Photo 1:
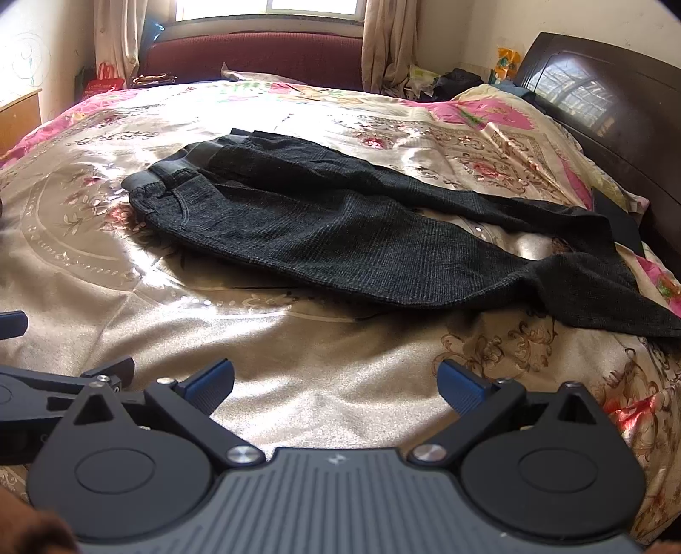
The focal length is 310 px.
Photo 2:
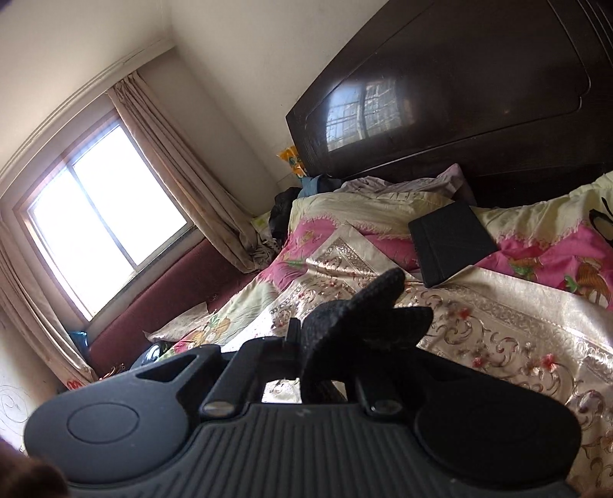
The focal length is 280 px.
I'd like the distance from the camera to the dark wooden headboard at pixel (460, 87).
49.4 cm
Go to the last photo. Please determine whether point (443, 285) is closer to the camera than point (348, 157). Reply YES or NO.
YES
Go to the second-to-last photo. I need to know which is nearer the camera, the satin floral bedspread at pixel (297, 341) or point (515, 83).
the satin floral bedspread at pixel (297, 341)
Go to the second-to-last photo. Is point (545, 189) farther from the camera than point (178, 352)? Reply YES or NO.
YES
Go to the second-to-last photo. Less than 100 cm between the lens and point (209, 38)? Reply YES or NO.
NO
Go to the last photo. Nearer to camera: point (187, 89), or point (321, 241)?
point (321, 241)
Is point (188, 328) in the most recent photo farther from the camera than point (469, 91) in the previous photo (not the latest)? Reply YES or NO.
YES
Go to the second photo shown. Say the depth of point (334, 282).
76.1 cm
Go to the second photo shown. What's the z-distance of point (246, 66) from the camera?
137.4 cm
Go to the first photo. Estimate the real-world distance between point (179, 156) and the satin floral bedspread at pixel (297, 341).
34.7 cm
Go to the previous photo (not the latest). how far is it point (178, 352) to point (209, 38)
228.3 cm
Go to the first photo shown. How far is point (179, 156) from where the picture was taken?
39.4 cm
